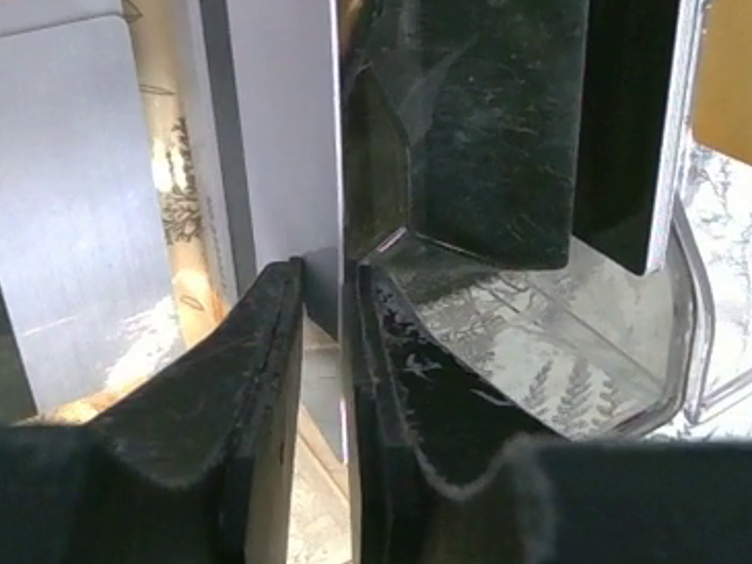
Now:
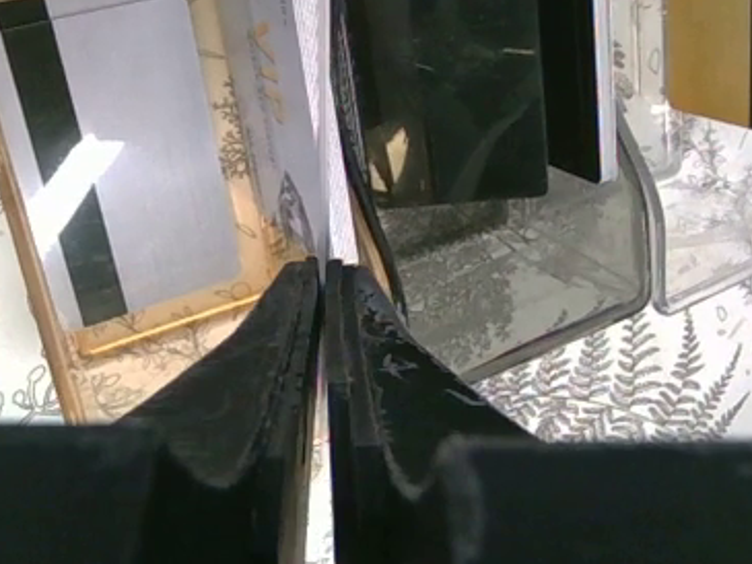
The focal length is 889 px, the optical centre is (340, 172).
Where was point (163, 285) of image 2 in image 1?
[83, 377]
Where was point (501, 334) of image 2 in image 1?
hidden
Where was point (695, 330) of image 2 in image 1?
hidden
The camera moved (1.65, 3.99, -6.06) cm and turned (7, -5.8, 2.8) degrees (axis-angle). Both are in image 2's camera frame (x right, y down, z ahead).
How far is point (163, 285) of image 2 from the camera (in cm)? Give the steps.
Match in image 1: (83, 377)
Lens distortion: small
Corrected for the turn = (83, 377) rotated by (-7, 5.8, -2.8) degrees = (184, 499)
Shift in y = 499 − 285 = 214 px
Pixels from centre = 499 − 172 = 327 px
Depth = (focal length × move down − pixels from centre × move ahead) ÷ shift = (889 × 3.99 − 327 × (-6.06)) ÷ 214 = (3547.11 − (-1981.62)) ÷ 214 = 5528.73 ÷ 214 = 25.8 cm
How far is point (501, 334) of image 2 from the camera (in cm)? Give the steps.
Match in image 1: hidden, so can't triangulate
Depth by eye ≈ 32.1 cm
